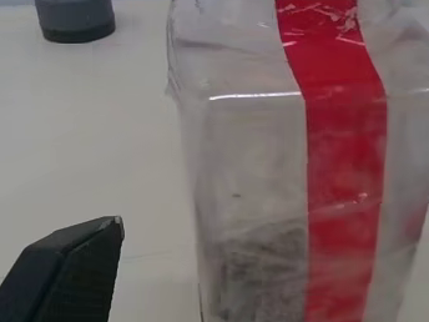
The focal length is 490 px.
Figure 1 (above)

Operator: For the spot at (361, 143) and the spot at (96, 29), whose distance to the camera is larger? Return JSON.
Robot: {"estimate": "spot at (96, 29)"}
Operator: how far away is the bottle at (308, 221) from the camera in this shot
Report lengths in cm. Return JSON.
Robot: {"estimate_cm": 8}
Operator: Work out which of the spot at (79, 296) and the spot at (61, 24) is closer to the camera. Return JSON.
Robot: {"estimate": "spot at (79, 296)"}
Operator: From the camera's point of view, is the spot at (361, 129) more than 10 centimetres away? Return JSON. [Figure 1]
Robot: {"estimate": false}
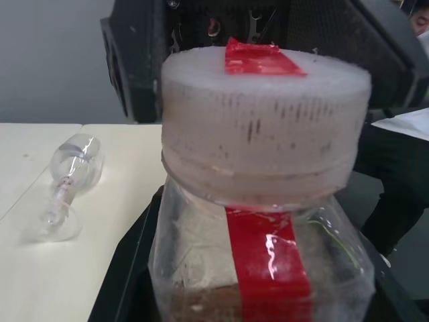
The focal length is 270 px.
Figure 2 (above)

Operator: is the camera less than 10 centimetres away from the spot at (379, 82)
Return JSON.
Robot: {"estimate": true}
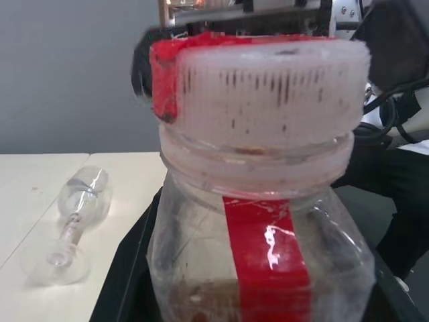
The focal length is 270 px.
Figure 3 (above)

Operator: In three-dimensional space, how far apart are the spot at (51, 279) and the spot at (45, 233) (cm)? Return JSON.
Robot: {"estimate_cm": 9}
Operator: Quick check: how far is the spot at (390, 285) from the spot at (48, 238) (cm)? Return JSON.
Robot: {"estimate_cm": 41}
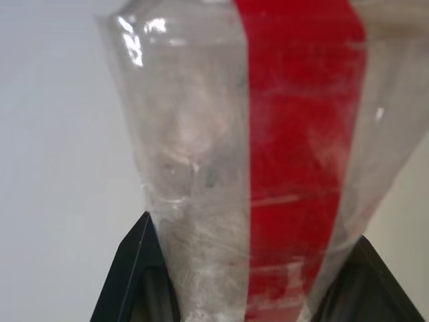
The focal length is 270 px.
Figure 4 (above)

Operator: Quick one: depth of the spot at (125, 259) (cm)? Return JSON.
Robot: {"estimate_cm": 6}
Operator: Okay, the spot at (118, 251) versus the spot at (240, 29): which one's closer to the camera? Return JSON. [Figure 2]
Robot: {"estimate": "spot at (118, 251)"}
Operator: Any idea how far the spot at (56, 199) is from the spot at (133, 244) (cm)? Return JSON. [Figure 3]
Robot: {"estimate_cm": 45}
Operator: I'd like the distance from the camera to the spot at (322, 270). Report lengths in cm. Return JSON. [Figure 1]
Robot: {"estimate_cm": 9}
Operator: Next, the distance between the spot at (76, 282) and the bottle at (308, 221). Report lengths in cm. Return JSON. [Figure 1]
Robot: {"estimate_cm": 4}
